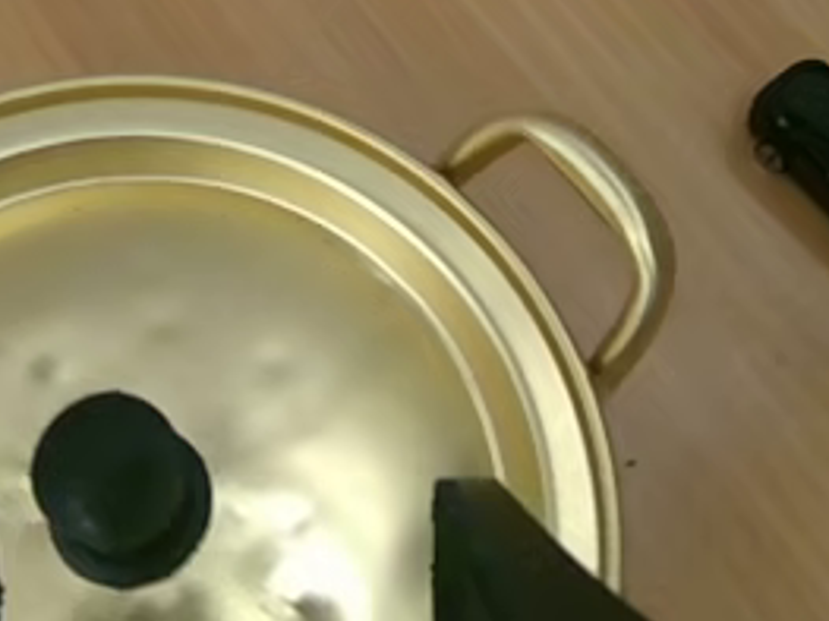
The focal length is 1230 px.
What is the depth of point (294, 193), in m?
0.24
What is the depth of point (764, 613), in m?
0.28
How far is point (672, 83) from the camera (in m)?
0.34
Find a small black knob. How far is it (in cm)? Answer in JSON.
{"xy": [121, 490], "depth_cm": 18.7}
